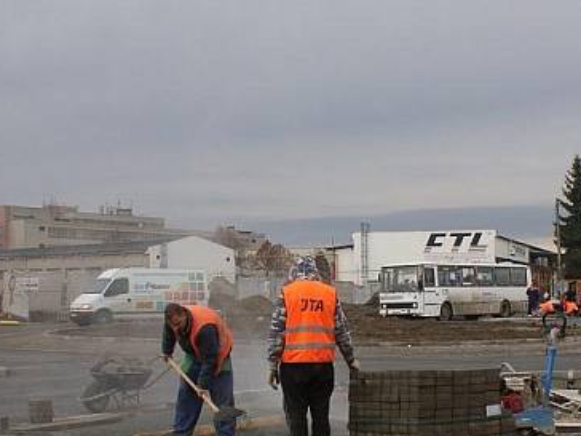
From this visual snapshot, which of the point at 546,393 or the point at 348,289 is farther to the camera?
the point at 348,289

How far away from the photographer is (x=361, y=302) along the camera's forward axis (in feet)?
231

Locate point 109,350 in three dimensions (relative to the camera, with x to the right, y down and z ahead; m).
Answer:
(-4.83, 3.56, 27.95)

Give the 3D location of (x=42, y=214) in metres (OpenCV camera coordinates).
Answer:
(-18.93, -0.16, 81.17)

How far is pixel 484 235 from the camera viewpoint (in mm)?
73733

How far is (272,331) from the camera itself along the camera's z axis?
32.3 feet

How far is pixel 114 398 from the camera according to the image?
1521 centimetres

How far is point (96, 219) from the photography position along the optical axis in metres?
80.6

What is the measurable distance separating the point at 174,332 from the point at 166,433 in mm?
1129

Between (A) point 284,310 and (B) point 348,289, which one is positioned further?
(B) point 348,289

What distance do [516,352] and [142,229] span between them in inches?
1995

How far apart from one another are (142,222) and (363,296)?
17.1m

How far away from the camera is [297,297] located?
9.77 metres

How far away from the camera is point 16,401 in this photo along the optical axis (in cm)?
1650

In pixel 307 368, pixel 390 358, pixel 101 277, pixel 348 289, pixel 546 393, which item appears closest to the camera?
pixel 307 368

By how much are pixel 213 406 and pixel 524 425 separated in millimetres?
3668

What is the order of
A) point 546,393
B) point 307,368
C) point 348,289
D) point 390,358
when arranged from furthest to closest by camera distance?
point 348,289
point 390,358
point 546,393
point 307,368

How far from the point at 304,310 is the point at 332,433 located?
309 centimetres

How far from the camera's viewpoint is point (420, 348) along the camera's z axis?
2895cm

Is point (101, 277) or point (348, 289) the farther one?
point (348, 289)

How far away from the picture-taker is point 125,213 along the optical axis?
251 feet

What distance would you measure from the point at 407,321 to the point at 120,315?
41.0 feet

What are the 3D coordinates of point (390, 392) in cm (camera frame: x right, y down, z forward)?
(96, 168, 988)
